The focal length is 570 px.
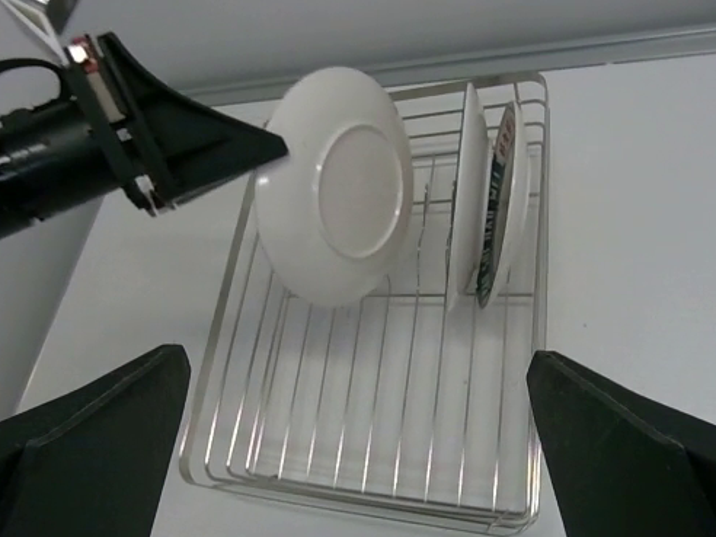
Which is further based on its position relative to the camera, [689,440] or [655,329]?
[655,329]

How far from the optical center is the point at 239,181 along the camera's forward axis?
79.1 cm

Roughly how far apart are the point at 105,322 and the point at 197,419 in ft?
0.76

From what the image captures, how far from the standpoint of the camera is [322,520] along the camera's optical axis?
1.778 feet

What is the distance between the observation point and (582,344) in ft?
1.70

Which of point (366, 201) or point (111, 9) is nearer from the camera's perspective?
point (366, 201)

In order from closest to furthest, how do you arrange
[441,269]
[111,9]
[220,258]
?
1. [441,269]
2. [220,258]
3. [111,9]

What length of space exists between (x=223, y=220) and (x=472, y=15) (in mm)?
406

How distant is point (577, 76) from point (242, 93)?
0.48 meters

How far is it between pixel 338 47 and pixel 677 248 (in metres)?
0.50

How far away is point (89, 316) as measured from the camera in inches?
31.39

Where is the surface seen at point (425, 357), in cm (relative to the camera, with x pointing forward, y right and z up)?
(57.2, 6.8, -8.9)

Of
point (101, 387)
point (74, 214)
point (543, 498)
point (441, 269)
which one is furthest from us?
point (74, 214)

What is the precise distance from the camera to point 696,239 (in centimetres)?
51.7

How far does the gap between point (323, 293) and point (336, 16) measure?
0.47 meters

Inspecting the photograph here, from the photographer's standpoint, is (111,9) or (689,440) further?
(111,9)

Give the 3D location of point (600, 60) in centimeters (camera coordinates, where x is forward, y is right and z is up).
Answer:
(64.4, 27.4, 23.5)

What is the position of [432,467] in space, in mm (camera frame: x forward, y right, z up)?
(522, 69, -184)

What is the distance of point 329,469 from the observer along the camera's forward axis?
0.56 metres

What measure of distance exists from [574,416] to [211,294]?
0.65 m

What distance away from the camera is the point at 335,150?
40.0 centimetres

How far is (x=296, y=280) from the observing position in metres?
0.40

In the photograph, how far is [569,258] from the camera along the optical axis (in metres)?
0.56
